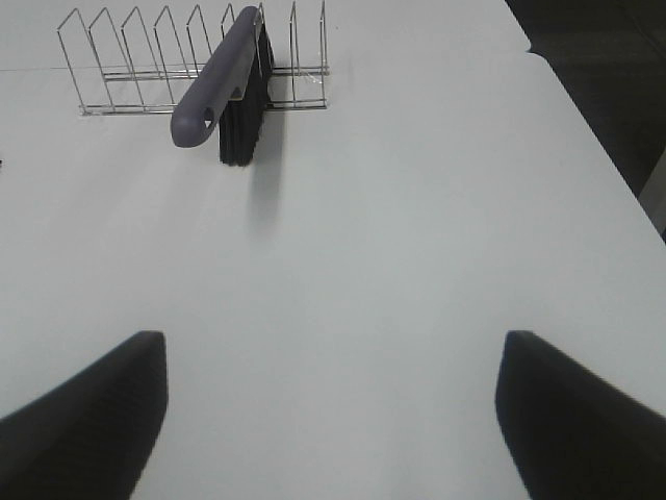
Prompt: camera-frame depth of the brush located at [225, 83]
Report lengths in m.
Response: 0.454

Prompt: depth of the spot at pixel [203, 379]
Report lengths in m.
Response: 0.385

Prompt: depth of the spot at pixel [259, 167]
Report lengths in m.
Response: 0.555

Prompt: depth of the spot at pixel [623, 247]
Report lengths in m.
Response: 0.467

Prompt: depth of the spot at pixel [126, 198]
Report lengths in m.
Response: 0.524

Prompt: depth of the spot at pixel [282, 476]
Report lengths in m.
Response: 0.337

